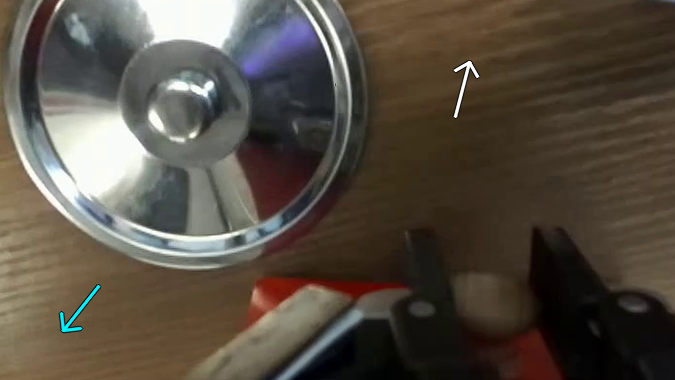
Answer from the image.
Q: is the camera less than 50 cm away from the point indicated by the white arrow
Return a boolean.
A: true
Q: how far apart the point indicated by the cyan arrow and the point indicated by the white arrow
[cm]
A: 15.3 cm
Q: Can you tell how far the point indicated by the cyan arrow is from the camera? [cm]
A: 23.5 cm
